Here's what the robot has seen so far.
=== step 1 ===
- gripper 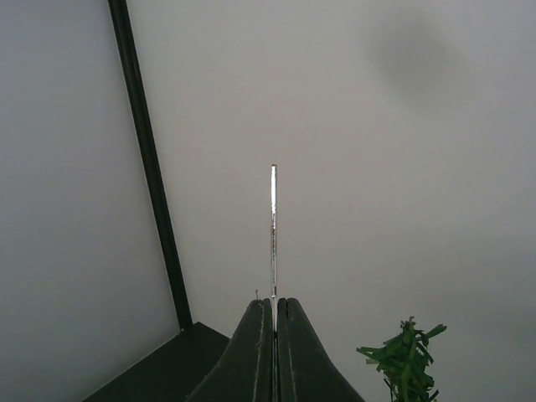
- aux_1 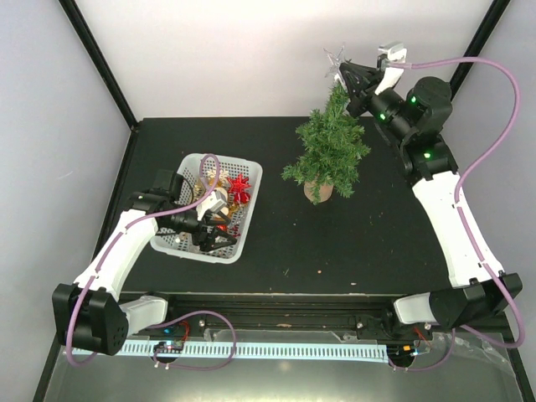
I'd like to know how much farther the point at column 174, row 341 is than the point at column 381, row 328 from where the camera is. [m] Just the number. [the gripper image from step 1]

0.339

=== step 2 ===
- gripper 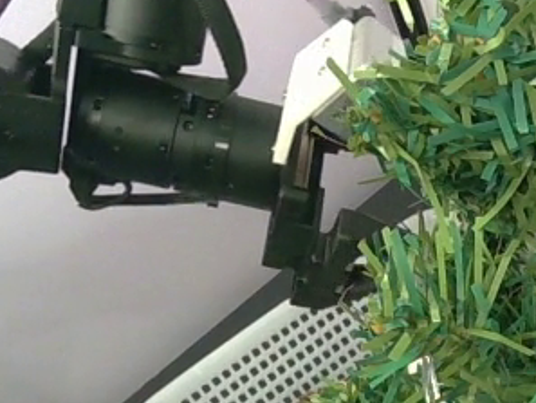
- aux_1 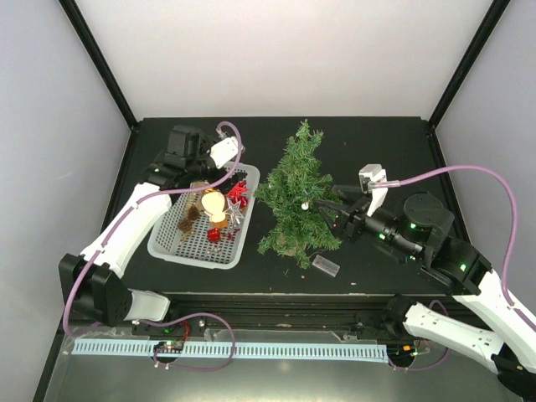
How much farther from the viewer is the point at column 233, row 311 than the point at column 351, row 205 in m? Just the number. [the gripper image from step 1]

0.305

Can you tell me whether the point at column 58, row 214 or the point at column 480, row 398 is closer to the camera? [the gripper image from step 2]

point at column 480, row 398

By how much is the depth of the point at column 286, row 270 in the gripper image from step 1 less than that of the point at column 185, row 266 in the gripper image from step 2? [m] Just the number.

0.204

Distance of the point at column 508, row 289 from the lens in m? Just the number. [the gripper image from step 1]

0.403

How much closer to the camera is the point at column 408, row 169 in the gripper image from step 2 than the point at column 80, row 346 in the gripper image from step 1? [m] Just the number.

0.631

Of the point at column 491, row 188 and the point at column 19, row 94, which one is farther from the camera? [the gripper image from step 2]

point at column 19, row 94

